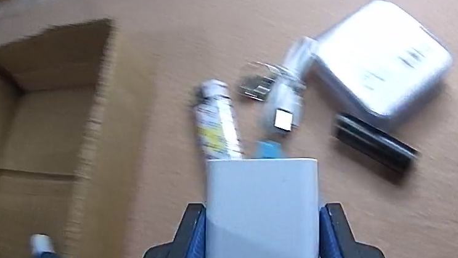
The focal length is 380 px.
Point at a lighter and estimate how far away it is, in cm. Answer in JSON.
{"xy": [217, 120], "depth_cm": 24.4}
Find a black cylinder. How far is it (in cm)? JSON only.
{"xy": [375, 148], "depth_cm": 21.0}
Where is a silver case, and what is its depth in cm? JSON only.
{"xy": [384, 64], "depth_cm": 22.0}
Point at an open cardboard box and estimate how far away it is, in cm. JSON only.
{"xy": [38, 133], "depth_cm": 28.0}
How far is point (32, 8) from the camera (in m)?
0.381
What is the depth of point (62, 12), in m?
0.359
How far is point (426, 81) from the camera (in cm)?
21.0
